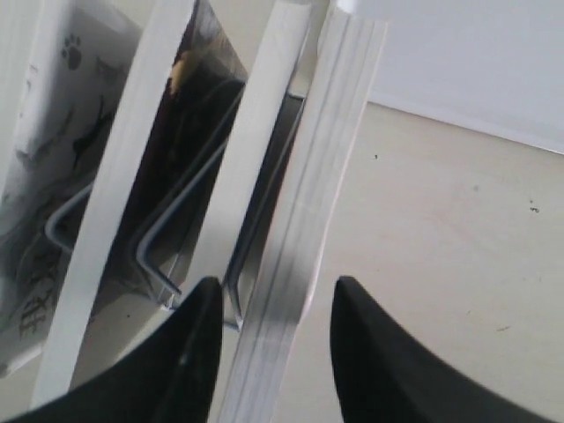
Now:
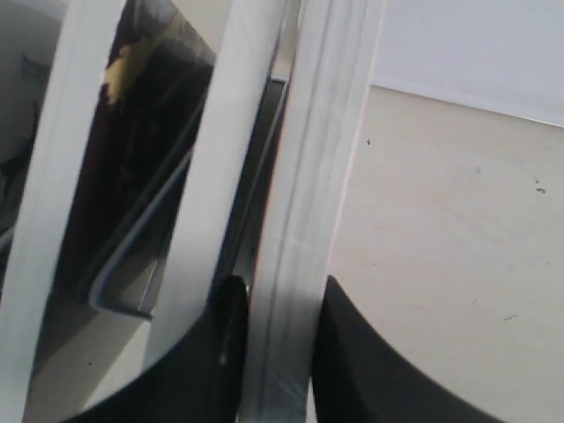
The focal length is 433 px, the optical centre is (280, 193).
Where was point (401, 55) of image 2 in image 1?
[409, 79]
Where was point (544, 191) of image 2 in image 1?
[537, 211]
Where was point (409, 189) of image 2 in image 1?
[412, 202]
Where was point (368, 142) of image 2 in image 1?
[376, 156]
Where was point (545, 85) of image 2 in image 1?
[540, 113]
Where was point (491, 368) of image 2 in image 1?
[483, 377]
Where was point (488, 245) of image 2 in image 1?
[484, 258]
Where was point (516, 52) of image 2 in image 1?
[514, 82]
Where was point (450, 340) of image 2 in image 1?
[446, 347]
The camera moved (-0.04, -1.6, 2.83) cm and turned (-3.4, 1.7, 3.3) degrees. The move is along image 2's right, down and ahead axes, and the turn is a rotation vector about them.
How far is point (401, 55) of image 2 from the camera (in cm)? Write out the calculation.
In image 1: (409, 79)
Lens distortion: small
With the camera's turn undone = (409, 79) rotated by (3.4, -1.7, -3.3) degrees = (390, 45)
Shift in x = 390 - 401 = -11 px
Pixels from centre = 390 - 280 = 110 px
Depth = (focal length · move right - pixels from centre · move ahead) / shift = (433 · (-0.04) - 110 · 2.83) / (-11) = (-17.32 - 311.3) / (-11) = -328.62 / (-11) = 29.9 cm
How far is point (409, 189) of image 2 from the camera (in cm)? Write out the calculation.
In image 1: (412, 202)
Lens distortion: small
With the camera's turn undone = (412, 202) rotated by (3.4, -1.7, -3.3) degrees = (398, 169)
Shift in y = 169 - 189 = -20 px
Pixels from centre = 169 - 193 = -24 px
Depth = (focal length · move down - pixels from centre · move ahead) / shift = (433 · (-1.6) - (-24) · 2.83) / (-20) = (-692.8 - (-67.92)) / (-20) = -624.88 / (-20) = 31.2 cm
